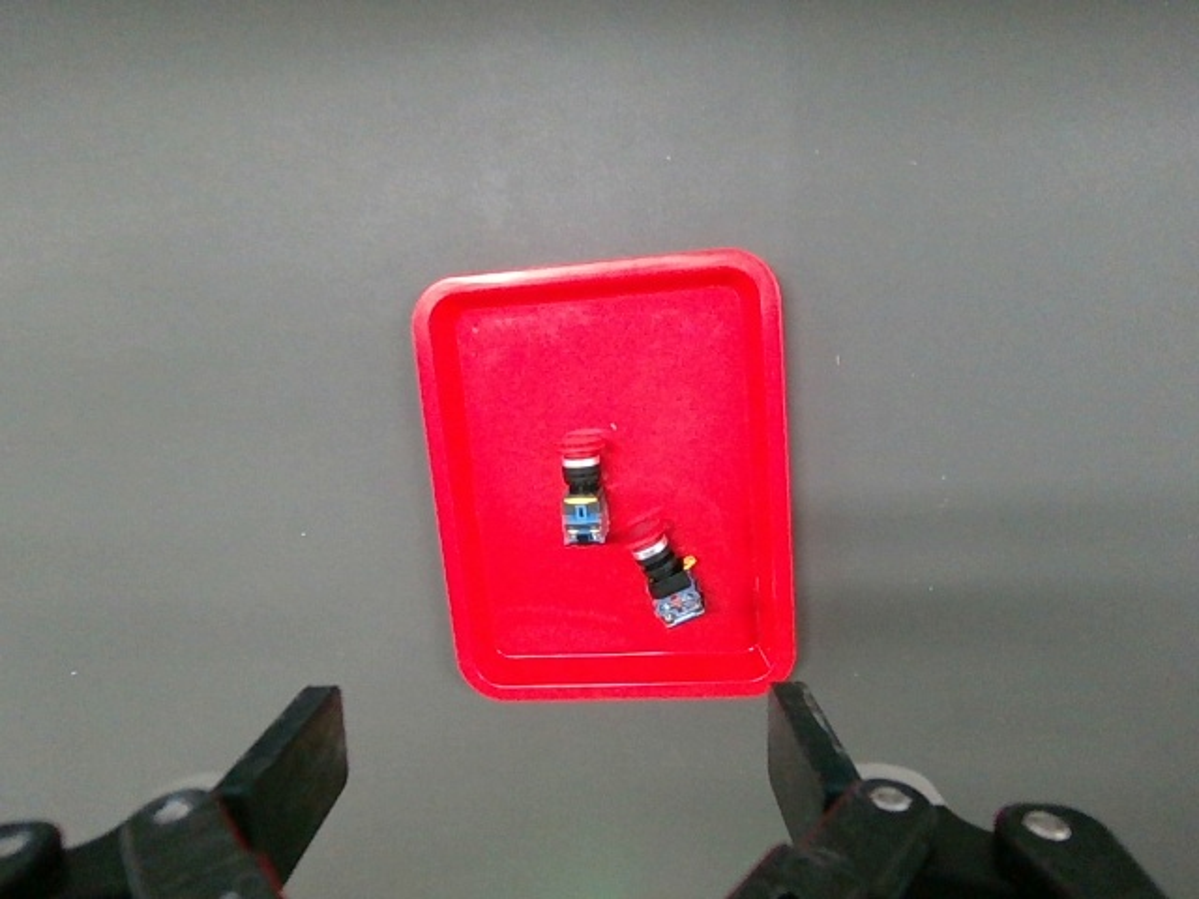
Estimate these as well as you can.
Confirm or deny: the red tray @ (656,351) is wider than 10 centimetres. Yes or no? Yes
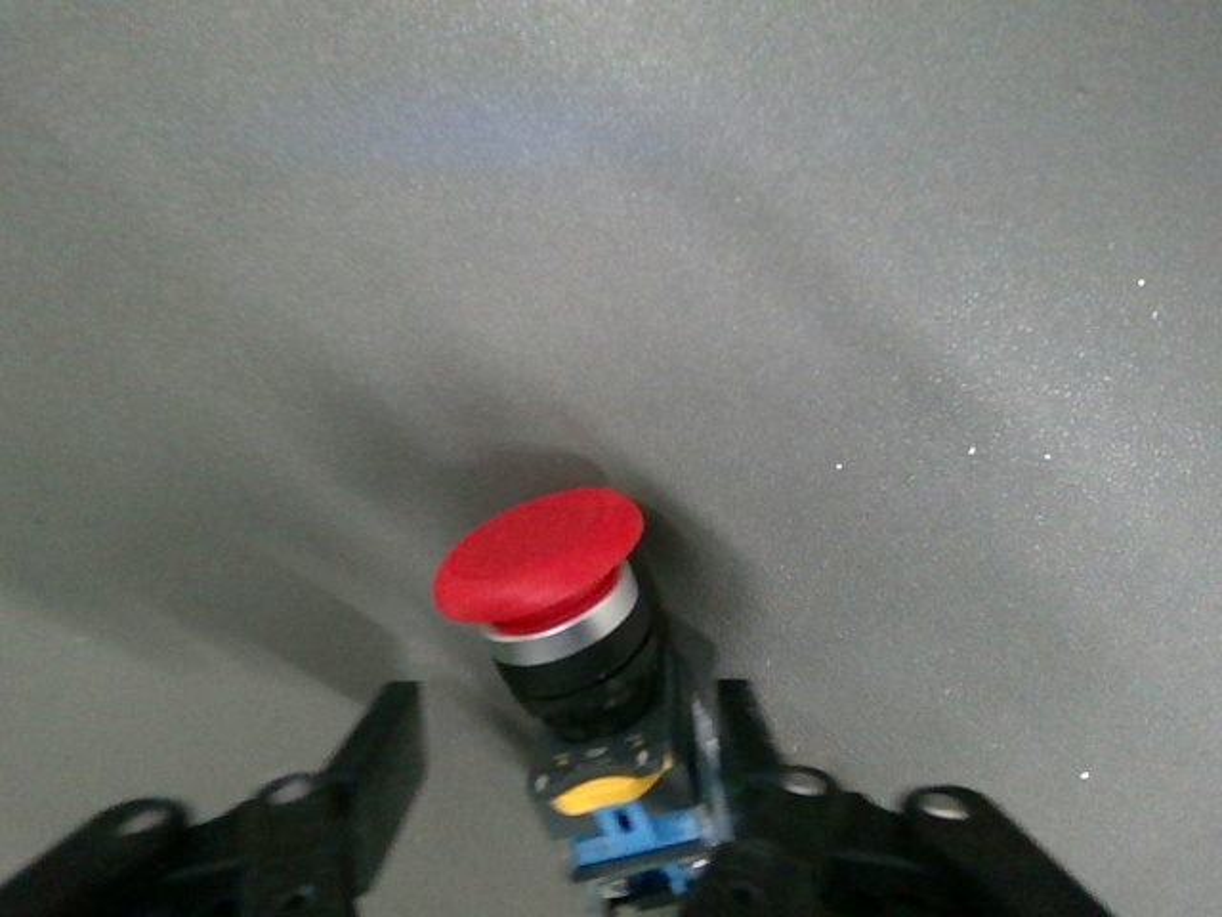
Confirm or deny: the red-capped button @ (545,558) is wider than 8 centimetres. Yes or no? No
